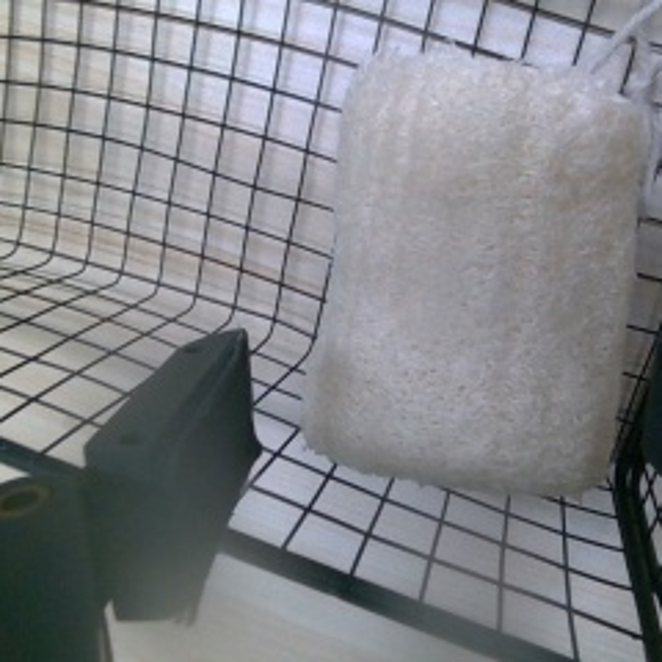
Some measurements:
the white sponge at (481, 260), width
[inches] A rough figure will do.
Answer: 2 inches.
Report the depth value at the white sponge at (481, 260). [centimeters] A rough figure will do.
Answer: 10 centimeters.
